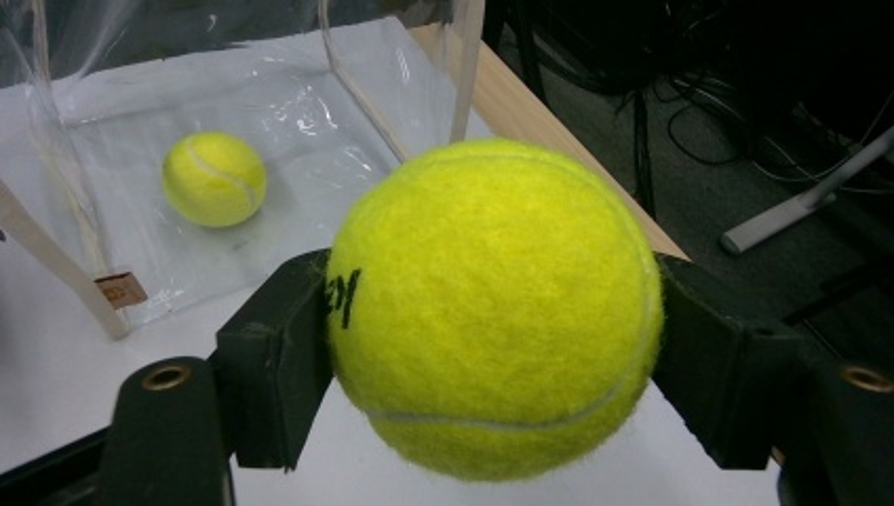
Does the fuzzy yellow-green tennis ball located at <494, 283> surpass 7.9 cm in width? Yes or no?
no

